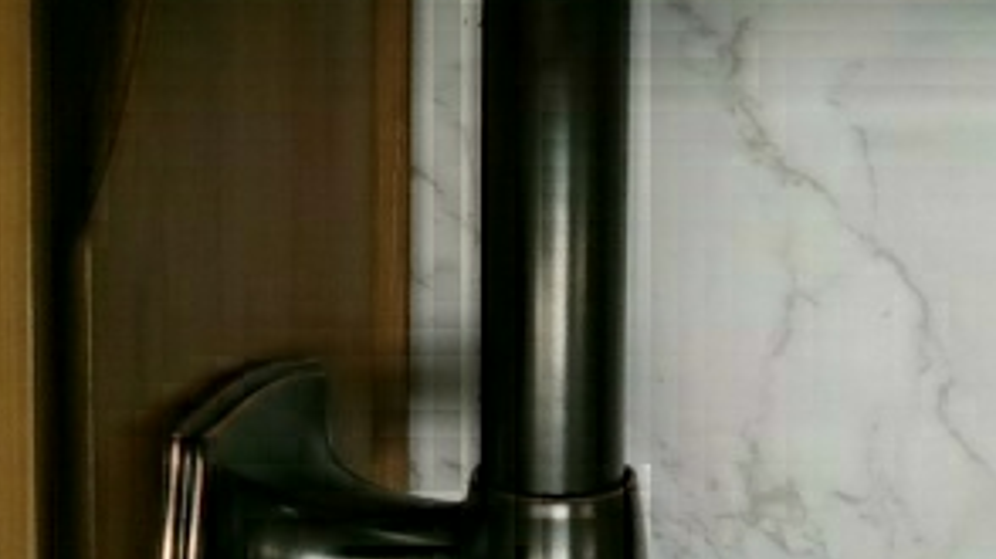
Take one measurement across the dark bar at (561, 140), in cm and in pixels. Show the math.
True size: about 2.0 cm
Edge pixels: (484, 140), (623, 140)
Apparent size = 623 - 484 = 139 px
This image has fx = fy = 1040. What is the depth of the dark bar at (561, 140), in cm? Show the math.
Depth = focal length * true size / apparent size = 1040 * 2.0 / 139 = 15.0 cm
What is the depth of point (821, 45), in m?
0.22
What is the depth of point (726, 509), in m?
0.23
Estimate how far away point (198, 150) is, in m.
0.15
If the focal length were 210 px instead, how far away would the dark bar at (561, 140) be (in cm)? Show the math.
Depth = focal length * true size / apparent size = 210 * 2.0 / 139 = 3.0 cm
